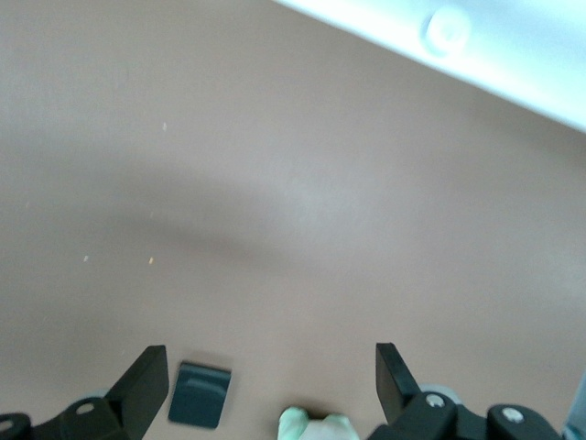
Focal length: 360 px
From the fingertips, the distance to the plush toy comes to 37.0 cm.
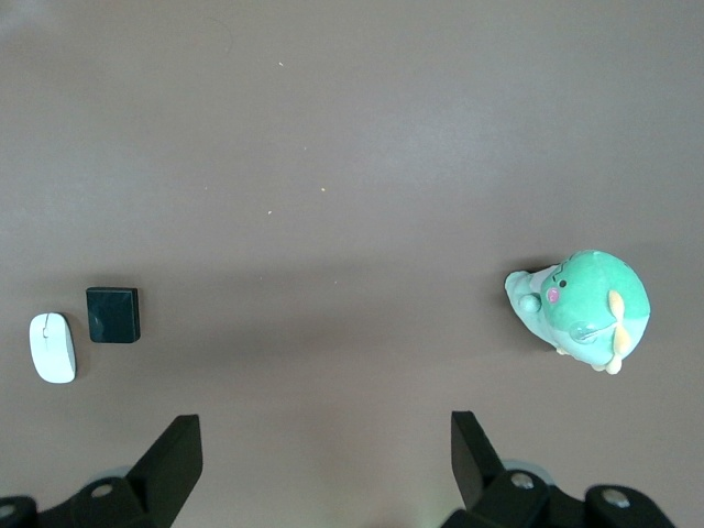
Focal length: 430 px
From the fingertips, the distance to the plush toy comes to 36.2 cm.
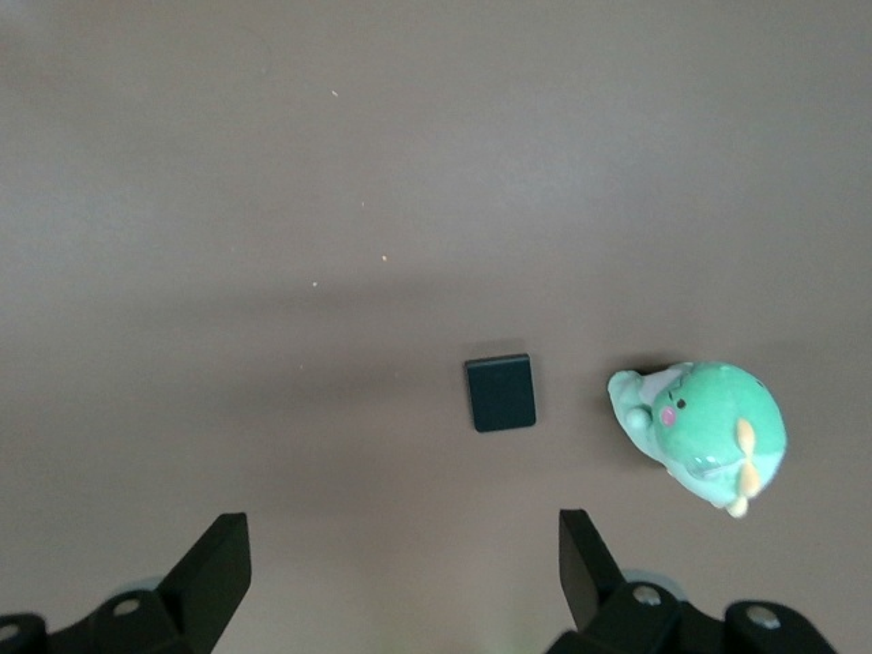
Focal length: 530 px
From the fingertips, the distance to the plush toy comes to 34.9 cm.
